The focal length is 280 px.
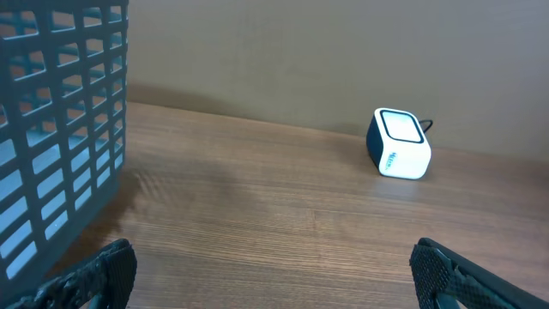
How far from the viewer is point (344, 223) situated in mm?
374

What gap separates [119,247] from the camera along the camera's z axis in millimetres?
87

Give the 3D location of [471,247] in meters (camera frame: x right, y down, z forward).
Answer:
(0.266, 0.125, 0.373)

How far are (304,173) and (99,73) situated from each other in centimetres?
31.5

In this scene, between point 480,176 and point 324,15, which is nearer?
point 324,15

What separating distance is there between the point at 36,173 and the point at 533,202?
0.71m

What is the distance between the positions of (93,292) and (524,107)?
810mm

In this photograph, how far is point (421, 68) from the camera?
22.15 inches

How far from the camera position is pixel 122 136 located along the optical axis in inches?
13.04

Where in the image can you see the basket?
(51, 129)

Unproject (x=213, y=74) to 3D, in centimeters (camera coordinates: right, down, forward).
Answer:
(-12.9, -16.9, 57.7)

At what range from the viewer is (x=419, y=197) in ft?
1.50

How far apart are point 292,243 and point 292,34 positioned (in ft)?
1.29

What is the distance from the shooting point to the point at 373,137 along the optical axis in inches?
20.83

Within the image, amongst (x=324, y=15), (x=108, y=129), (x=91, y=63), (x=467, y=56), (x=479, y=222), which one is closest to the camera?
(x=91, y=63)

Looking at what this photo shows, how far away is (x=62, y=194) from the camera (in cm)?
24.2

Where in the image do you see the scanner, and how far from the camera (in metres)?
(399, 143), 0.479 metres

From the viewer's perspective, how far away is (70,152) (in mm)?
227

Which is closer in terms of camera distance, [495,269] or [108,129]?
[108,129]
